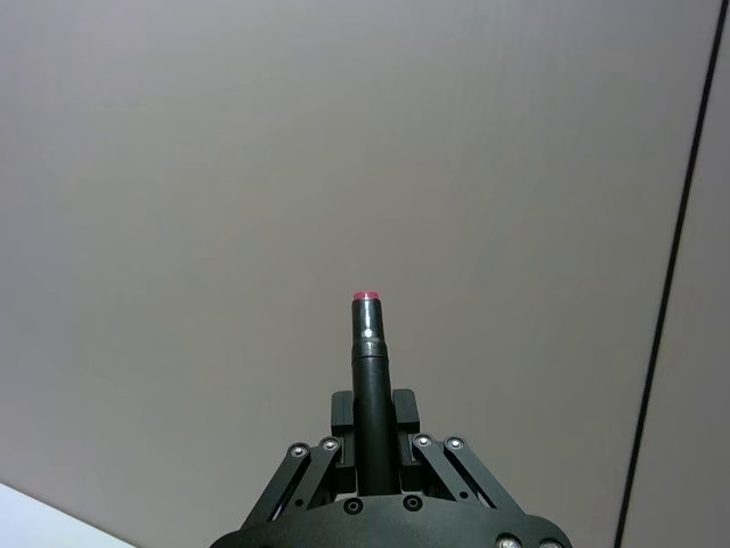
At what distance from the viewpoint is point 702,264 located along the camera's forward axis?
27.1 centimetres

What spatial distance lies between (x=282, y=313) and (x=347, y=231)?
87 millimetres

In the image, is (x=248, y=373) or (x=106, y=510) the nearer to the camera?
(x=248, y=373)

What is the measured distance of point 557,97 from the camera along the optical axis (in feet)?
0.97

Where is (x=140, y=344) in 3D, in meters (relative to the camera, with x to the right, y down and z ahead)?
(-0.207, 0.065, 0.417)

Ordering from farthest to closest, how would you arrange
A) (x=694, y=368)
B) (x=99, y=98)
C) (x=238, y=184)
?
(x=99, y=98)
(x=238, y=184)
(x=694, y=368)

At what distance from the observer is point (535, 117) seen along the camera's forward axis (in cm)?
30.1

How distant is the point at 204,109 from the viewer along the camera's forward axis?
38.6 cm

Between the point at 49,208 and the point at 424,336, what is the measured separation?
0.39 m

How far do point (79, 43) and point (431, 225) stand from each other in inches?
15.18

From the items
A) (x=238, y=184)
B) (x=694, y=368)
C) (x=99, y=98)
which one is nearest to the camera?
(x=694, y=368)

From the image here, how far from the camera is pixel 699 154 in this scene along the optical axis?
10.61 inches

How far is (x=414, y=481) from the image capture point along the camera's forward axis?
0.448ft

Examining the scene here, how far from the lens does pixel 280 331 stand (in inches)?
14.58

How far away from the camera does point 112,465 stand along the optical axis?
43.1cm

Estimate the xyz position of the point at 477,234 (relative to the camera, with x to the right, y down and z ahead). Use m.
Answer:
(0.081, -0.028, 0.317)

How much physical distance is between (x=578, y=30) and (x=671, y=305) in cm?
18.6

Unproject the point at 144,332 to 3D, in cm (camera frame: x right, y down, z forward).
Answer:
(-20.3, 5.4, 41.6)

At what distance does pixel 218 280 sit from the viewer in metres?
0.39

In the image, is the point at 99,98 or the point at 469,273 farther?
the point at 99,98

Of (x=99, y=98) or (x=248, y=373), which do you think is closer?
(x=248, y=373)

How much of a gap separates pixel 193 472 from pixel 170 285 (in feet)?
0.55
